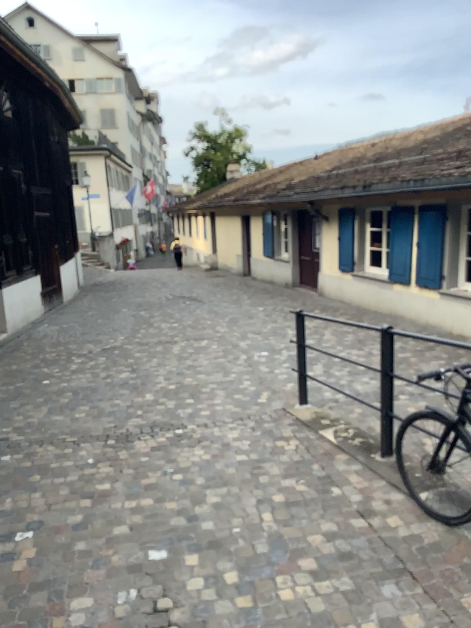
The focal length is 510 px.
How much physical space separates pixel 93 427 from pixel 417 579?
3135 millimetres

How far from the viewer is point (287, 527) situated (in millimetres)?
2943

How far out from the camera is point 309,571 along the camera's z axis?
2525 mm

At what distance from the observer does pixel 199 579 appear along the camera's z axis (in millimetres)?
2508

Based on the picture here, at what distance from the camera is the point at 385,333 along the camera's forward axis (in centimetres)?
352

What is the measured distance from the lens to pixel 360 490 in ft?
10.9

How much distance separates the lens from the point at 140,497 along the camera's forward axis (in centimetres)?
334

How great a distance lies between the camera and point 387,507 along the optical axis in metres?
3.10

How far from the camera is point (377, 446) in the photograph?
3.91 m

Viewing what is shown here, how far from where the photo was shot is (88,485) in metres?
3.54

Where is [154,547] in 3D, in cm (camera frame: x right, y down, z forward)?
(-43, 130, 279)

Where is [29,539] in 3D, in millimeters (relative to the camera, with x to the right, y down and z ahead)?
(-1155, 1311, 2900)

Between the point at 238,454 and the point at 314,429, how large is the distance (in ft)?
2.63

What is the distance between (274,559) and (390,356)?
1.59 metres

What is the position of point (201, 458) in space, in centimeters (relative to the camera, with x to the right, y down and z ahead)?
(-26, 116, 394)
